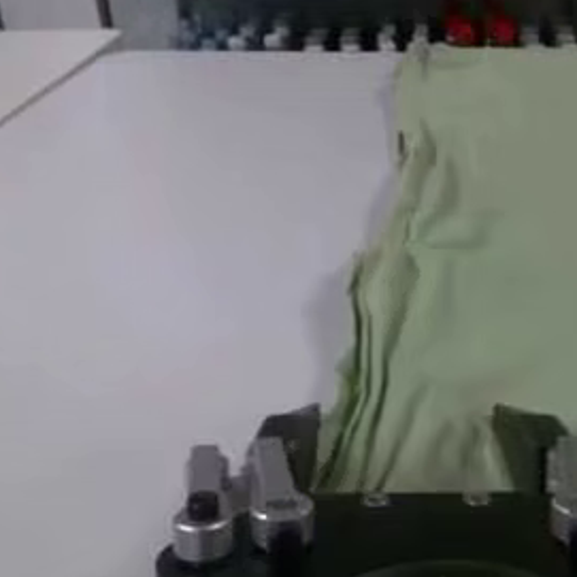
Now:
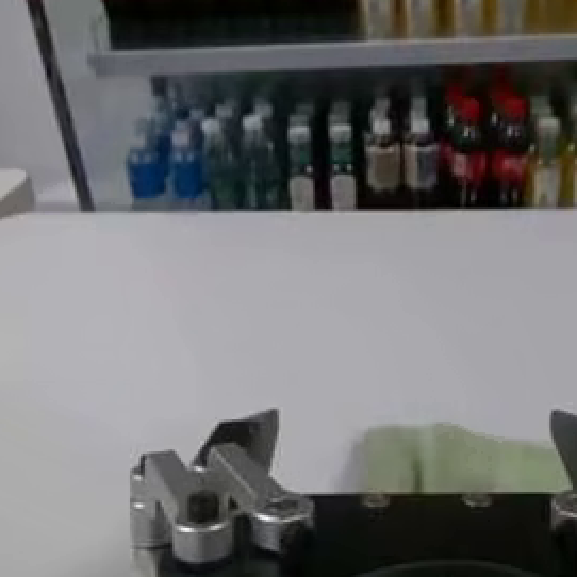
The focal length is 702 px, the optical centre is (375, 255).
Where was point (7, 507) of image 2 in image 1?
[163, 165]
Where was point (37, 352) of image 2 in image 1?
[159, 110]
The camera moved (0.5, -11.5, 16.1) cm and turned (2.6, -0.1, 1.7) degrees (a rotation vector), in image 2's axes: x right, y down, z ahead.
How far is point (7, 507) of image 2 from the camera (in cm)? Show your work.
Match in image 1: (163, 165)
Lens distortion: small
Corrected for the turn = (163, 165) rotated by (-2.6, 0.1, -1.7) degrees = (163, 204)
Shift in y = 204 − 507 = -303 px
Pixels from centre = 204 − 255 = -51 px
Depth = (focal length × move down − pixels from centre × move ahead) ÷ shift = (702 × (-11.5) − (-51) × 16.1) ÷ (-303) = (-8073 − (-821.1)) ÷ (-303) = -7251.9 ÷ (-303) = 23.9 cm
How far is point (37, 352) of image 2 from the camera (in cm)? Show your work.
Match in image 1: (159, 110)
Lens distortion: small
Corrected for the turn = (159, 110) rotated by (-2.6, 0.1, -1.7) degrees = (158, 149)
Shift in y = 149 − 352 = -203 px
Pixels from centre = 149 − 255 = -106 px
Depth = (focal length × move down − pixels from centre × move ahead) ÷ shift = (702 × (-11.5) − (-106) × 16.1) ÷ (-203) = (-8073 − (-1706.6)) ÷ (-203) = -6366.4 ÷ (-203) = 31.4 cm
